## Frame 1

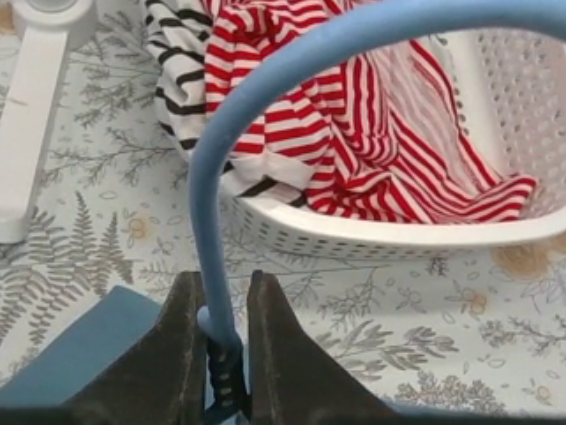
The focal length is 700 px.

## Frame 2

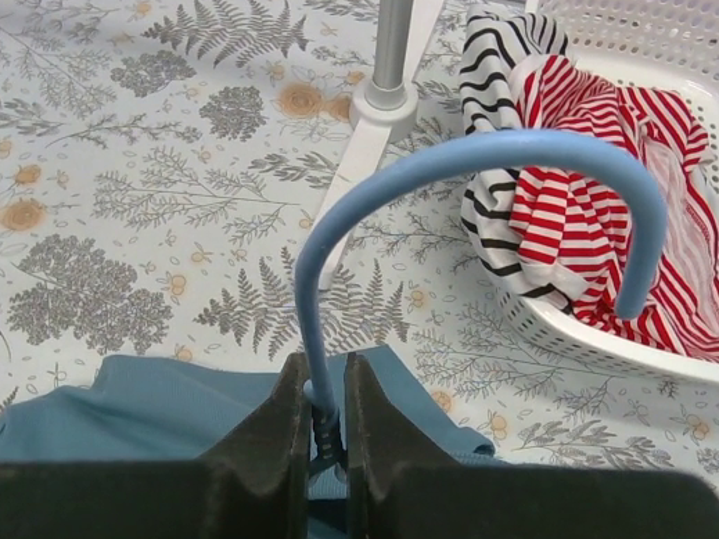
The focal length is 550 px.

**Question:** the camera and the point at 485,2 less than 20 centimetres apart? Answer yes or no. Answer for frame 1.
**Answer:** yes

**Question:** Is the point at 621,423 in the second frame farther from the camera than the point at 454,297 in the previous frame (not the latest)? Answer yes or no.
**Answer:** no

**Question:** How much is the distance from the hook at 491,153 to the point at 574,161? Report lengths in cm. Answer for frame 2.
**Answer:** 1.2 centimetres

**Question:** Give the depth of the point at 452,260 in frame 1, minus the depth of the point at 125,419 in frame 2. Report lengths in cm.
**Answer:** 13.7 centimetres

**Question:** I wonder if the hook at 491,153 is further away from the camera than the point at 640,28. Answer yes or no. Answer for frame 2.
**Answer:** no

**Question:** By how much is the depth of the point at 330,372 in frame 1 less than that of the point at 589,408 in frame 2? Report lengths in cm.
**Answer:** 29.7 centimetres

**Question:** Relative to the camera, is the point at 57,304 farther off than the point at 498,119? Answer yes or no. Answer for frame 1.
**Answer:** no

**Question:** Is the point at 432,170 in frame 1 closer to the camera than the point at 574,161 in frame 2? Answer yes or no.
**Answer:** no

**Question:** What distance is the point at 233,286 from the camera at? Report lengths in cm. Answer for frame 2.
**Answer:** 41.0 centimetres

